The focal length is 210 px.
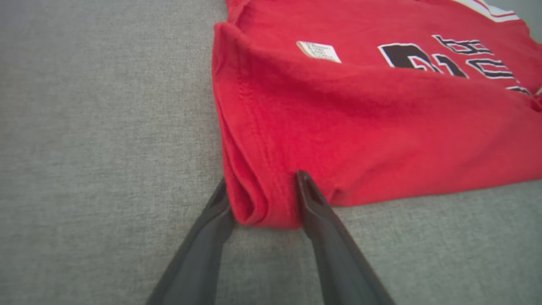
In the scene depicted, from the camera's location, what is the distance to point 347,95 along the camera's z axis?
11.8 cm

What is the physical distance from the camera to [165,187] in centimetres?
9.5

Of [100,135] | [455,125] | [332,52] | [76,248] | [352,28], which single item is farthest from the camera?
[352,28]

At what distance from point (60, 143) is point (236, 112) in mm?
87

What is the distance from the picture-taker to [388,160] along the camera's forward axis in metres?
0.116

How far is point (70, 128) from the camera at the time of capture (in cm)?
10.1

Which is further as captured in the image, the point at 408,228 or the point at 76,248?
the point at 408,228

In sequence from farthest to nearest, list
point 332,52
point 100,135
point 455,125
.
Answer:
point 332,52, point 455,125, point 100,135

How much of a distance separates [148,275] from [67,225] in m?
0.041

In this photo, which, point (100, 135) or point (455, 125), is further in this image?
point (455, 125)

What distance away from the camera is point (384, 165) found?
11.5 centimetres

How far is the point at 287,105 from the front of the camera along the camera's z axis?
11.8cm

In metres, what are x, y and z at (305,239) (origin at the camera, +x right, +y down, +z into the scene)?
(0.016, 0.037, 0.097)

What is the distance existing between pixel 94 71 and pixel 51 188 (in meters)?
0.073

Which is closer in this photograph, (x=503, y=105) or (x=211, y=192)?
(x=211, y=192)

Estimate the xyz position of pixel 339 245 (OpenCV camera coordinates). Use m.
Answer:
(0.022, 0.028, 0.068)

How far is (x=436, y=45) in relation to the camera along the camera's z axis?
189mm

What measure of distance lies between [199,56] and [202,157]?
0.250 feet

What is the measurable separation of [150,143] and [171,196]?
0.099 feet

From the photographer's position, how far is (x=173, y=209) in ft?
0.302

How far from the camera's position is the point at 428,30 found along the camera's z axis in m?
0.202

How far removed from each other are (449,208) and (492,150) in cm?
5.7

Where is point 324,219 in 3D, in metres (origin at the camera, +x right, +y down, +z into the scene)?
(0.020, 0.022, 0.077)
